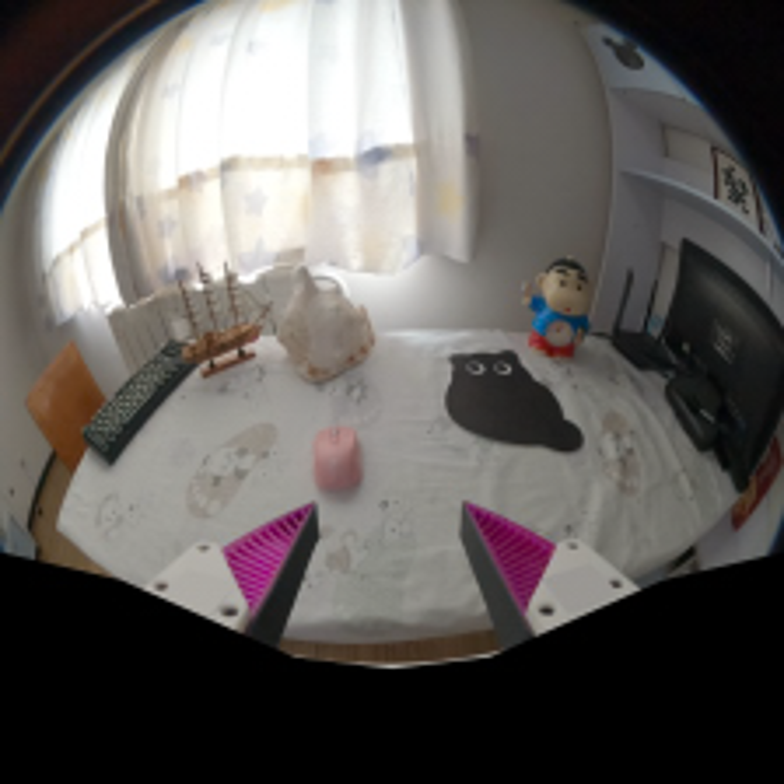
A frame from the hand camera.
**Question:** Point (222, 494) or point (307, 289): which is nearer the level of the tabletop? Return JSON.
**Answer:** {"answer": "point (222, 494)"}

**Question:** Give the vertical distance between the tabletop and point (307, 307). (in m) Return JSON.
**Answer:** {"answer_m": 0.120}

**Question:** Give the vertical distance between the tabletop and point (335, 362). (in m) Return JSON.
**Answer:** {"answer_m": 0.027}

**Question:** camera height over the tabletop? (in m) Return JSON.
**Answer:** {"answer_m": 0.348}

